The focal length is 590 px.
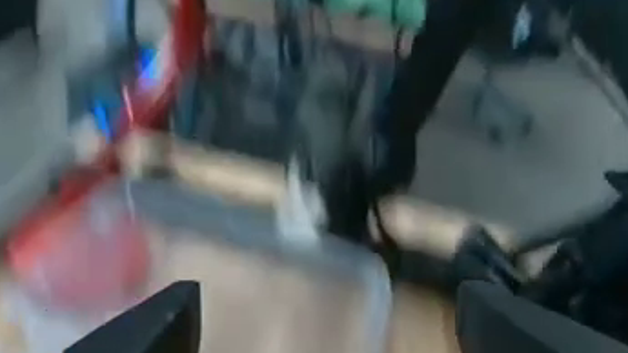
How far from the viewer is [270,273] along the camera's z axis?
2.236ft

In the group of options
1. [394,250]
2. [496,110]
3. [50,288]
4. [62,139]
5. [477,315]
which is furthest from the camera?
[496,110]

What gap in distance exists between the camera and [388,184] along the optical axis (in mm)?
656

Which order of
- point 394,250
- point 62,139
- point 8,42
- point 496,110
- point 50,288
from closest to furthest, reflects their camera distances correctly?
point 50,288 < point 394,250 < point 62,139 < point 8,42 < point 496,110

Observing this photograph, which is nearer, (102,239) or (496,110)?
(102,239)

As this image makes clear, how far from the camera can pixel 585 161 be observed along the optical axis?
11.579 ft

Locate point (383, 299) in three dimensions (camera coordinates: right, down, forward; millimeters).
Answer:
(79, 143, 683)

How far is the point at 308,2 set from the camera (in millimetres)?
1700

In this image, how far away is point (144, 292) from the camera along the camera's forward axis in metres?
0.62

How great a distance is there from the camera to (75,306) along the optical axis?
0.57 meters

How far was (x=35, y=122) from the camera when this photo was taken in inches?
102.67

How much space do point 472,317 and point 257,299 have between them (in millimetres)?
558

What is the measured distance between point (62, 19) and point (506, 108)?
2892mm

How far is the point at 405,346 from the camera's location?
629mm

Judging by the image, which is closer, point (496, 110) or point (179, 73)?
point (179, 73)

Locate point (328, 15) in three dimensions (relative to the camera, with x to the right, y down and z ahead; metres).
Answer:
(0.039, -0.459, 1.717)

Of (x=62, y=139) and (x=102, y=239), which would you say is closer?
(x=102, y=239)

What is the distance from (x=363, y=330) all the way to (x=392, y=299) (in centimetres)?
7.1

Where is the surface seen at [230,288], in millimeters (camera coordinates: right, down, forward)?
(-93, 125, 646)

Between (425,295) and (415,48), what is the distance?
0.979 ft

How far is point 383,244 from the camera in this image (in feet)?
2.46

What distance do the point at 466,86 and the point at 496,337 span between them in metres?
4.17

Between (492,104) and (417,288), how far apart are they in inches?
133.65
